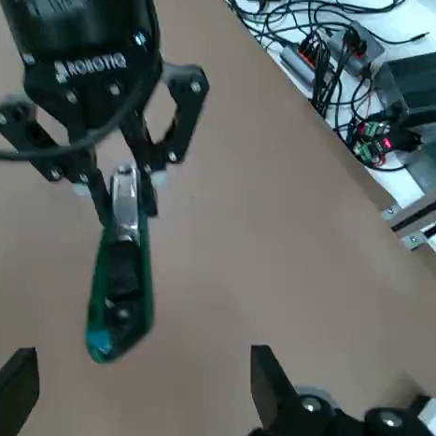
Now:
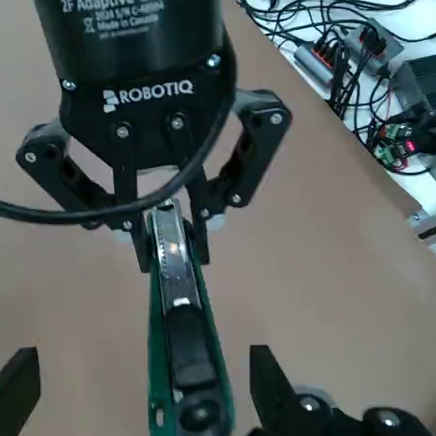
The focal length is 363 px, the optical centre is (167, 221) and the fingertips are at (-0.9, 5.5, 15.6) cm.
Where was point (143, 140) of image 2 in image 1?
[90, 105]
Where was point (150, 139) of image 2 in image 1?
[95, 104]
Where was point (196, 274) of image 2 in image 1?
[140, 222]
